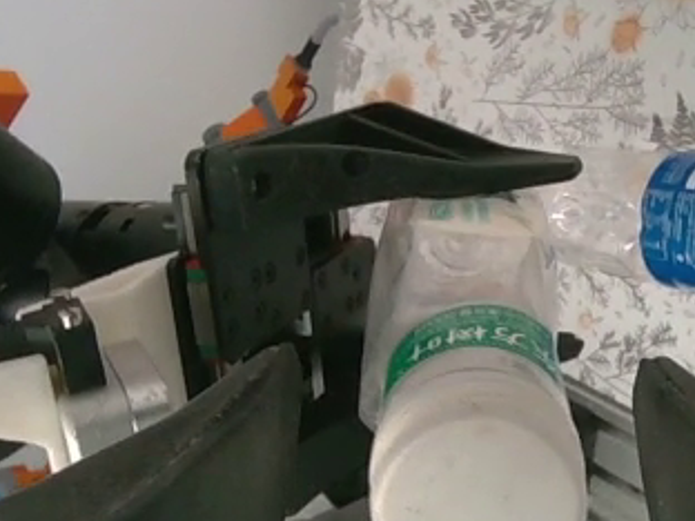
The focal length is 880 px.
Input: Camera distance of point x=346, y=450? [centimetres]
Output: 27.6 centimetres
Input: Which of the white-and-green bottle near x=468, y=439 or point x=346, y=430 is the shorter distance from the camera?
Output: the white-and-green bottle near x=468, y=439
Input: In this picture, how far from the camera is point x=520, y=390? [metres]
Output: 0.163 metres
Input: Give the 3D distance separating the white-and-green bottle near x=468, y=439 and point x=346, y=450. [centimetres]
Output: 12.5 centimetres
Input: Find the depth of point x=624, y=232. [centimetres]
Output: 42.5 centimetres
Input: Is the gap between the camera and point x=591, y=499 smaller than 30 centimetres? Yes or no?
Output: no
